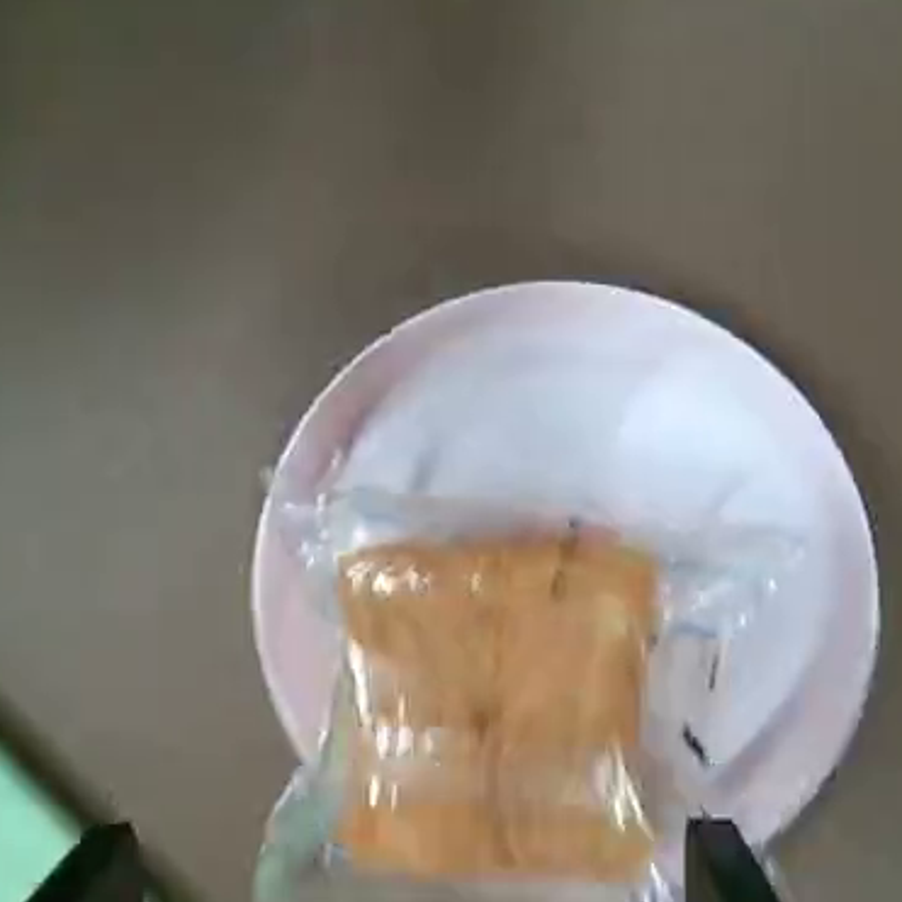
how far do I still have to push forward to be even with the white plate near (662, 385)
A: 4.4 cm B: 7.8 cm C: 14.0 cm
C
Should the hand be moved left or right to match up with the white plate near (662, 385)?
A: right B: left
A
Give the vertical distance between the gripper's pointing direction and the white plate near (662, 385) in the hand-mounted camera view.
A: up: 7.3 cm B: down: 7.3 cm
A
